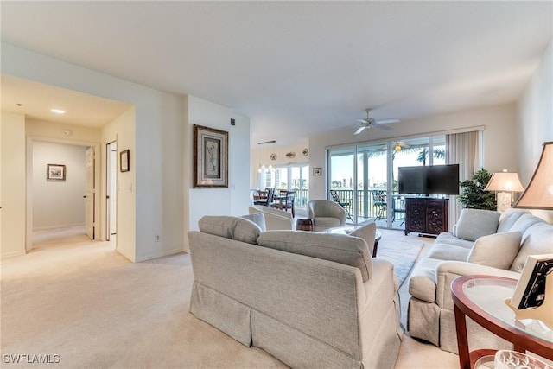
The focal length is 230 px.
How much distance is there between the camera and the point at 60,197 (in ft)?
19.6

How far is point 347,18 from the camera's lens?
2000 mm

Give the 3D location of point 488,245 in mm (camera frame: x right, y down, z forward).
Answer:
(1473, 426, 1616)

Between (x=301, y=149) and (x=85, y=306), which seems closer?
(x=85, y=306)

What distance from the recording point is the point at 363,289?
45.1 inches

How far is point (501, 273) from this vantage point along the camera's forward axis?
4.72 feet

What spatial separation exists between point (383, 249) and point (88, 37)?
15.6ft

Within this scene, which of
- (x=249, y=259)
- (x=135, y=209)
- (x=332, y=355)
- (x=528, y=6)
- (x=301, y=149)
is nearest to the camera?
(x=332, y=355)

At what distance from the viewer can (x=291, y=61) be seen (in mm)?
2732

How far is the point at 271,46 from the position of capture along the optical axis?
7.95 feet

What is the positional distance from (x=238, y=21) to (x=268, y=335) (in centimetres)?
248

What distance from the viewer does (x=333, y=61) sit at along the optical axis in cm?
273

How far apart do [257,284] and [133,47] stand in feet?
8.80

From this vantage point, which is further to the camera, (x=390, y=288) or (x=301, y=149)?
(x=301, y=149)

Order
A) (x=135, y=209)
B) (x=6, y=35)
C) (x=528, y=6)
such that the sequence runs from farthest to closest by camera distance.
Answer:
(x=135, y=209), (x=6, y=35), (x=528, y=6)

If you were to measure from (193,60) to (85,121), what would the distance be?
2876 mm

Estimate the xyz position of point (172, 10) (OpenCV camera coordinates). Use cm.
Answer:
(-86, -143, 192)

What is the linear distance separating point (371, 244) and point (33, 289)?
11.5ft

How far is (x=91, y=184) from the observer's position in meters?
4.92

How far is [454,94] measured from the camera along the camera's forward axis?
3736 mm

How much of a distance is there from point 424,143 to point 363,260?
17.0 ft

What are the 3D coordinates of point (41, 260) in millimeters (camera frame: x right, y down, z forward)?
(-3448, 1114, 3408)

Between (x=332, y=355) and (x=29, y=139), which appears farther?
(x=29, y=139)
